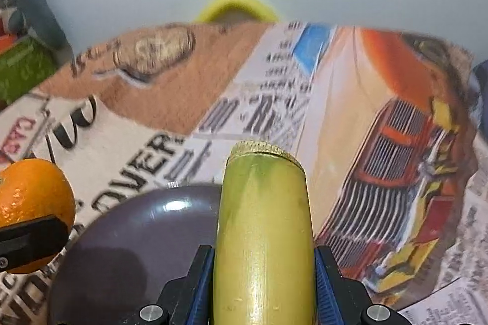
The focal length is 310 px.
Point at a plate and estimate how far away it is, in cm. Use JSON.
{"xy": [110, 264], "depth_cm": 20.3}
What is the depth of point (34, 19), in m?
1.001
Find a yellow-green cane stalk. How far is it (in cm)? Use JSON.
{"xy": [263, 289], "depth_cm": 9.1}
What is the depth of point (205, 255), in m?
0.108
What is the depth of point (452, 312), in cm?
16.0
